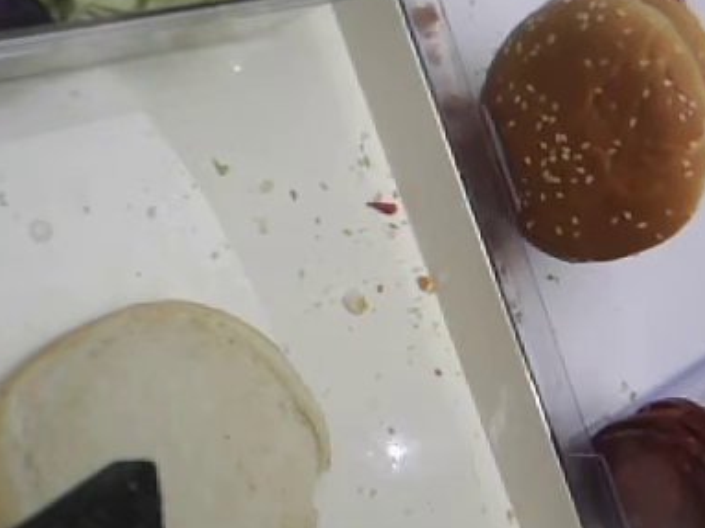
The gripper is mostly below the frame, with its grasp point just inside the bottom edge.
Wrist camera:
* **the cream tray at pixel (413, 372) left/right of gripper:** left
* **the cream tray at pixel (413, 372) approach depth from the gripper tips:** 17.9 centimetres
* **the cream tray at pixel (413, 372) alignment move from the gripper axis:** left: 1.3 centimetres and down: 6.3 centimetres
